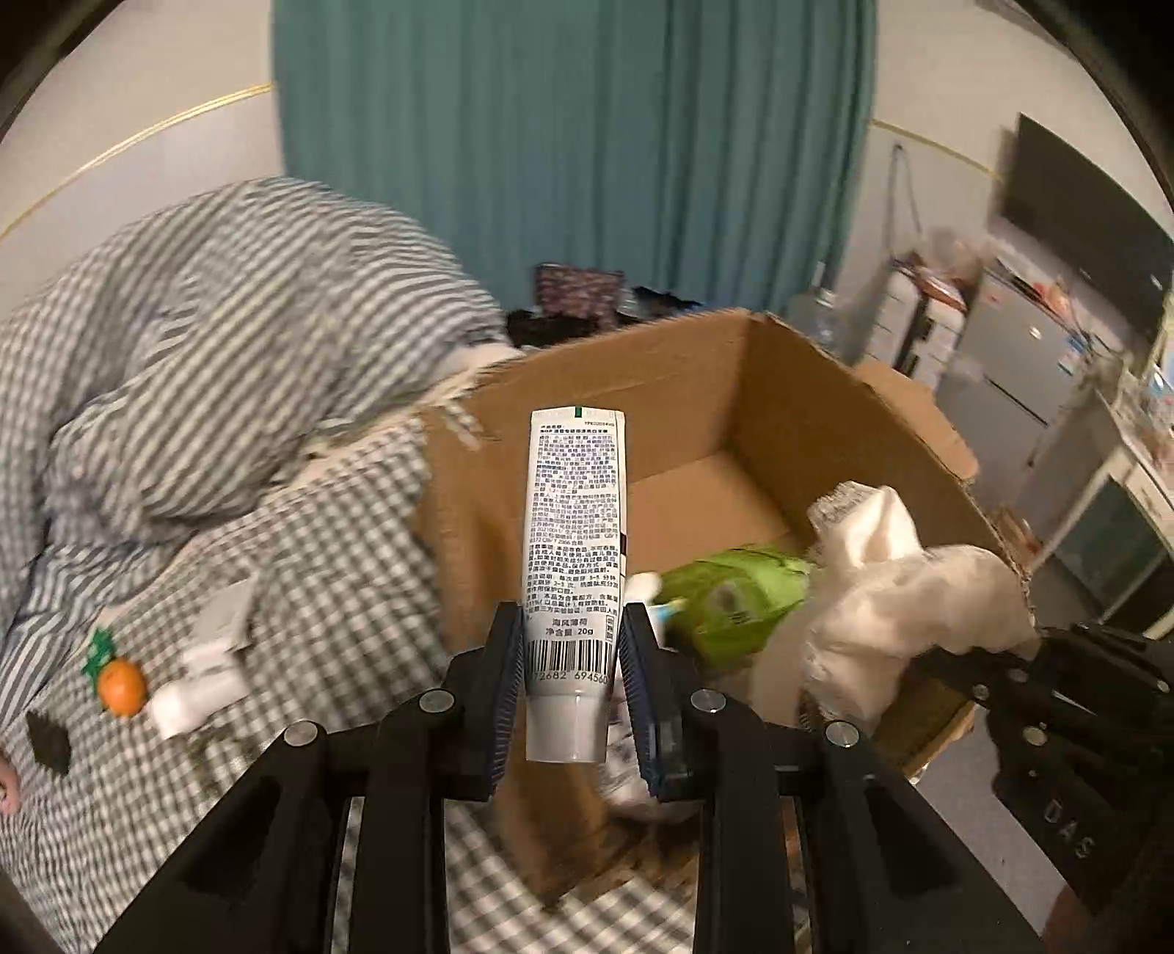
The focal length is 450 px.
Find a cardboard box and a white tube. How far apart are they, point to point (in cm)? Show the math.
Cardboard box: pixel (743, 422), depth ≈ 37.3 cm
White tube: pixel (577, 488), depth ≈ 13.7 cm
Difference in the image plane ≈ 16.3 cm
Depth difference = 37.3 − 13.7 = 23.6 cm
Total distance = √(difference in the image plane² + depth difference²) = √(16.3² + 23.6²) = 28.7 cm
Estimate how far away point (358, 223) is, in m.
0.43
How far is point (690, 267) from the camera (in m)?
1.93
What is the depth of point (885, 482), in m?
0.24
